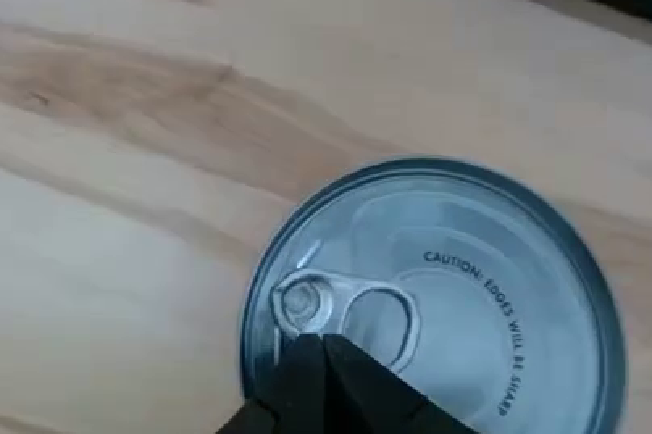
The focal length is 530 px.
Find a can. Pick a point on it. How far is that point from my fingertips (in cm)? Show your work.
Where the fingertips would meet: pixel (322, 354), depth ≈ 10.9 cm
Can: pixel (426, 262), depth ≈ 14.7 cm
Forward = object depth - fingertip depth = 14.7 - 10.9 = 3.8 cm
Right of the fingertips ≈ 3.3 cm
Down from the fingertips ≈ -1.9 cm
Distance = √(forward² + right² + down²) = √(3.8² + 3.3² + (-1.9)²) = 5.4 cm
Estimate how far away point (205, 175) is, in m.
0.150
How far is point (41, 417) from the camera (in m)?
0.134
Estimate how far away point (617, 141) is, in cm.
16.5
